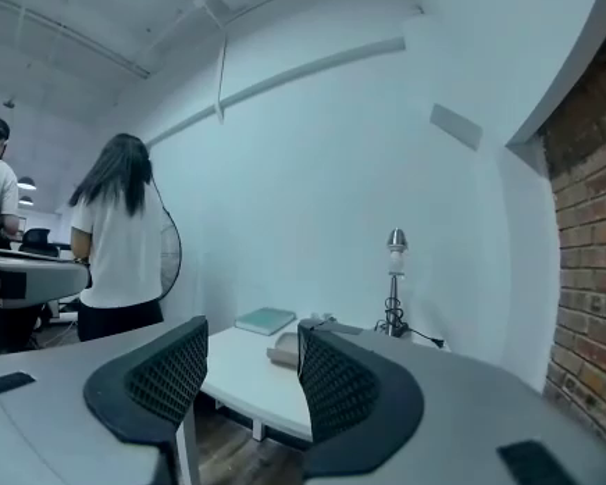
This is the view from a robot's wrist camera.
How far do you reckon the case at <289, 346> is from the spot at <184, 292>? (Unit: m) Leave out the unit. 1.005
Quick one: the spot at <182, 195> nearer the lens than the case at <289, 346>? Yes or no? No
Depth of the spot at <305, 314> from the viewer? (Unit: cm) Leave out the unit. 96.7
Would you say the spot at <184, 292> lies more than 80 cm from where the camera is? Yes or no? Yes
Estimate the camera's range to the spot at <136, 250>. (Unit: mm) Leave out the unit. 606
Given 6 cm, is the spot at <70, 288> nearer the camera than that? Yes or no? No
